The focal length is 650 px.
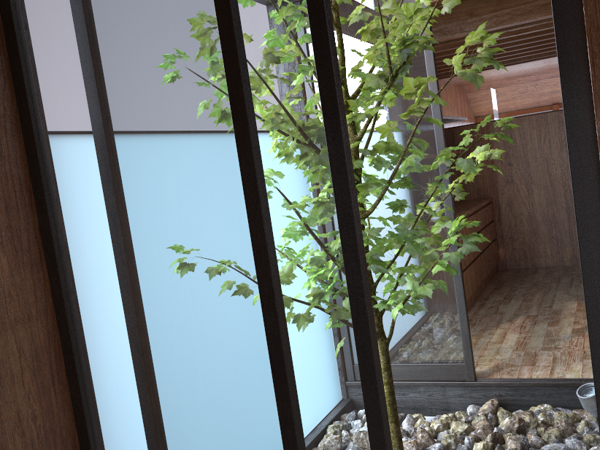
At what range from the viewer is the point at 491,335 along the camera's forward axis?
4.44 meters

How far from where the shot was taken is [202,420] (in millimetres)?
1832

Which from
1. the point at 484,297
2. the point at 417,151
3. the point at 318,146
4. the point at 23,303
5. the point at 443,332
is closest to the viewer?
the point at 318,146

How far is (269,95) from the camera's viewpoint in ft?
5.45

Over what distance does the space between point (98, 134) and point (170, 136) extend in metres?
0.25

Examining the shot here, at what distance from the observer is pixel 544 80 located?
6.35 m

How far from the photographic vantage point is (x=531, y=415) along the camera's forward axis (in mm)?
3219

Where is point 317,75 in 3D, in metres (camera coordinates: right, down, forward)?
(0.04, -0.36, 1.58)

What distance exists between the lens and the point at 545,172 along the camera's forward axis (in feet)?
21.0

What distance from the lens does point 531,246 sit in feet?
21.5

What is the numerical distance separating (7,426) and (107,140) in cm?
84

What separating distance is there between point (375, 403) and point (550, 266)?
5.40m

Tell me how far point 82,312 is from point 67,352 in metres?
0.14

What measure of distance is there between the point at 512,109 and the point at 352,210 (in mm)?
5448

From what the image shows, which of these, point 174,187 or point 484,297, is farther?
point 484,297

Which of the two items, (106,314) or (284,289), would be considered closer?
(284,289)

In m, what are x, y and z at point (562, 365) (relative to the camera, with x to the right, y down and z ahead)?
(1.50, 0.80, 3.65)

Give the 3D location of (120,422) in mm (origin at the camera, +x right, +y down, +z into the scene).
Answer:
(-543, 597, 1966)

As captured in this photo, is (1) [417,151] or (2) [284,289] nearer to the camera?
(2) [284,289]

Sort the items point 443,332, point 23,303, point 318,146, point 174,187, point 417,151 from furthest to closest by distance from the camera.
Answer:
point 443,332
point 417,151
point 23,303
point 174,187
point 318,146

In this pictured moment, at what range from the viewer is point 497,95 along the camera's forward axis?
656 cm

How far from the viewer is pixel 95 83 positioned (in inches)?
72.1

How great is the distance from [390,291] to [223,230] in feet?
3.22
